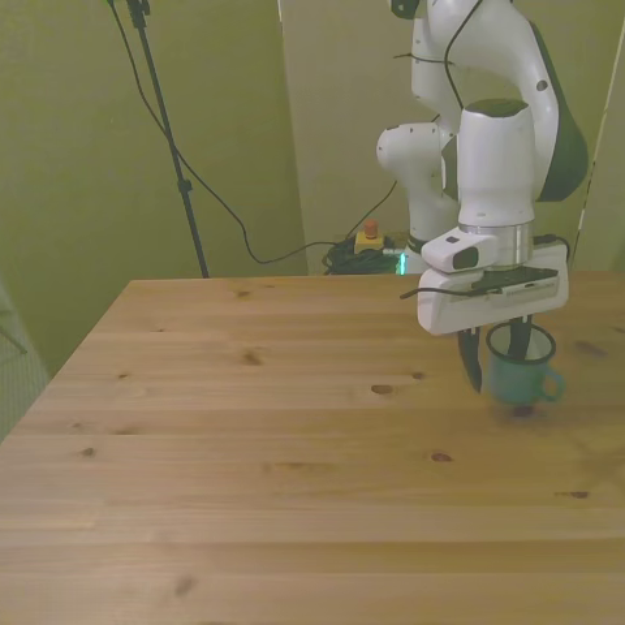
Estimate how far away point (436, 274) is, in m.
0.595
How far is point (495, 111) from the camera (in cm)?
53.7
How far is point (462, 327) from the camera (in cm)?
61.8
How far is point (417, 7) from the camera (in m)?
0.826
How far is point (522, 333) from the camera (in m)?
0.658
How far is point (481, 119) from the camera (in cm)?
54.0
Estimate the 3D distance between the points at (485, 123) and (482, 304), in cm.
20.5
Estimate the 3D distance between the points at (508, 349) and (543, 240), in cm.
14.9
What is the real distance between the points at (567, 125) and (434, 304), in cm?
27.8
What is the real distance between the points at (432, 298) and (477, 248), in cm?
7.5
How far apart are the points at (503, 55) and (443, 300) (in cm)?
35.3
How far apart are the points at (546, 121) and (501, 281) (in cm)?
21.1
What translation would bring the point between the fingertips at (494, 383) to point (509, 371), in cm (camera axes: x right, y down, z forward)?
2.2, -1.5, 0.2
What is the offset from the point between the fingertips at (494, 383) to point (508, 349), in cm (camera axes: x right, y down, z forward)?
1.7, -4.6, -0.6
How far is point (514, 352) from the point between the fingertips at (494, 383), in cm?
5.2
